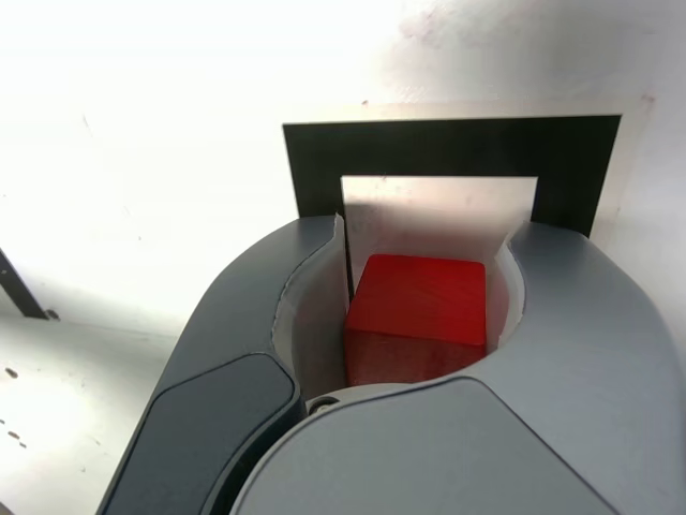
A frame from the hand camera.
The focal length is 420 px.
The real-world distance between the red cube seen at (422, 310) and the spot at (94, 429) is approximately 31 centimeters.
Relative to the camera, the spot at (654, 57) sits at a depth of 10 centimeters.
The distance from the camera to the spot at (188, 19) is 12 centimeters.
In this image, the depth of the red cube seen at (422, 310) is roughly 12 centimeters.
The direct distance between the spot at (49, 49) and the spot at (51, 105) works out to 2 centimeters.
